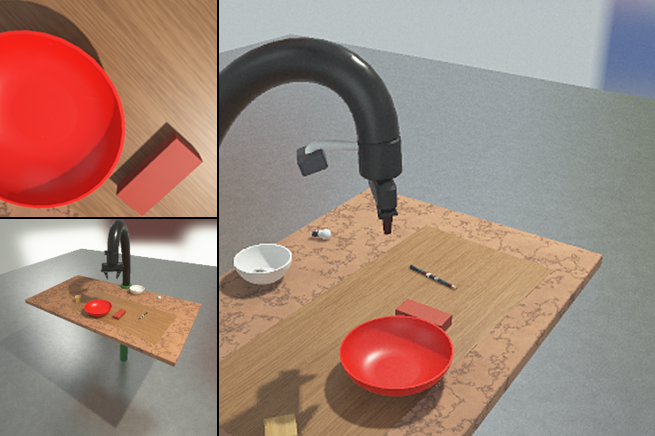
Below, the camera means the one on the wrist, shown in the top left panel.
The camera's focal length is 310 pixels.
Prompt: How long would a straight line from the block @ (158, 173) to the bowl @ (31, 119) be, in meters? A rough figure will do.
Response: 0.15 m

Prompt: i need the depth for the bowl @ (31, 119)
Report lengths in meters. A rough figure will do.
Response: 0.34 m

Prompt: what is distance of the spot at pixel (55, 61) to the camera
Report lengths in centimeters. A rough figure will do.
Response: 32 cm

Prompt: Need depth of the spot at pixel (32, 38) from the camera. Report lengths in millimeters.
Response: 289 mm

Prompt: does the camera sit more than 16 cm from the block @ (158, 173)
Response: yes

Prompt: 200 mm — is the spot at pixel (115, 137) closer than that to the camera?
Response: no

